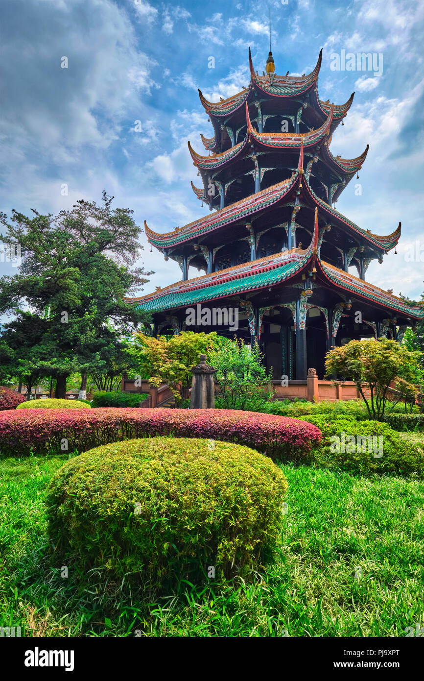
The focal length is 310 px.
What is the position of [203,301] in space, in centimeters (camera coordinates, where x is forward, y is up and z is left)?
(1452, 182, 38)

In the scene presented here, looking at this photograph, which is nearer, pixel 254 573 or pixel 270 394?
pixel 254 573

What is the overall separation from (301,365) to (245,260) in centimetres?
851

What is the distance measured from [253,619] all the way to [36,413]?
5827 mm

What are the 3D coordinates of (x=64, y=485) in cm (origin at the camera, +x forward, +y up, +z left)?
(241, -113, 114)

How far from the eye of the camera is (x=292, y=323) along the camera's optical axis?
14.9 m

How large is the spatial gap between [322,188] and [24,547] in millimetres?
22222

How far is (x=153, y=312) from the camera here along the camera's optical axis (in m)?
17.3

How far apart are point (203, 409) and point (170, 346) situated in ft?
14.1

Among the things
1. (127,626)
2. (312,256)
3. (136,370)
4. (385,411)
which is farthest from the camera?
(136,370)

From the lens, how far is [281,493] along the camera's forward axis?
9.01ft

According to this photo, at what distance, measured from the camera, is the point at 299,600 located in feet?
7.14

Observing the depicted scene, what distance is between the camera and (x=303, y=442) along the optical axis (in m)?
5.53

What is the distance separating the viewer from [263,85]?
18391mm

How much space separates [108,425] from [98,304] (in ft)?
35.4

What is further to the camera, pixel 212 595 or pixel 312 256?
pixel 312 256

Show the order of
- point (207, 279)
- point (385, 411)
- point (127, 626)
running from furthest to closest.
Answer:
point (207, 279), point (385, 411), point (127, 626)

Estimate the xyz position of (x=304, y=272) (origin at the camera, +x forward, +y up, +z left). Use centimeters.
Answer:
(1160, 254, -345)

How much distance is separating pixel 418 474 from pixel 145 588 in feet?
15.7

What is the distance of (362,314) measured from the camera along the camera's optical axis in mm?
17547

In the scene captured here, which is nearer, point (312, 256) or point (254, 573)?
point (254, 573)

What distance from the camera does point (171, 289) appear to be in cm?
1970

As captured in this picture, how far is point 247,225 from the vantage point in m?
15.8
